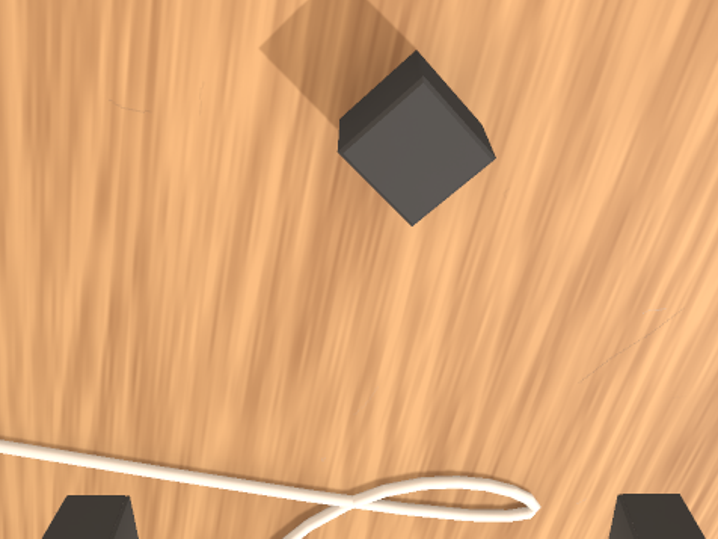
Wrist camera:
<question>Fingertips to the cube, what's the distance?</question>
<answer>Approx. 0.174 meters.</answer>
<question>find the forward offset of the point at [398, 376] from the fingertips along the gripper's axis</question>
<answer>Approx. 0.215 meters.</answer>
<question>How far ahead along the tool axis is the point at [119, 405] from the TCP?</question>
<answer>Approx. 0.212 meters.</answer>
